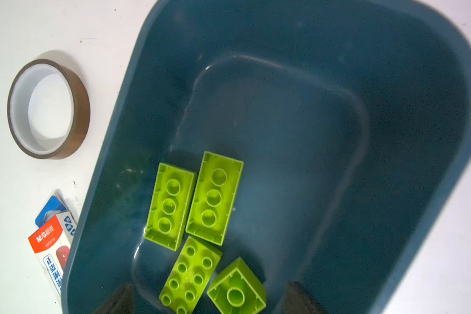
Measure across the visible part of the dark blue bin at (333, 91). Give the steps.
Real size ≈ 16.5 cm
Edges: (107, 130), (427, 231)
Size in pixels = √((427 − 107)² + (231 − 130)²) = 336 px
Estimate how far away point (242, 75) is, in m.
0.162
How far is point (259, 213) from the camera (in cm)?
16.6
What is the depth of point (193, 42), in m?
0.139
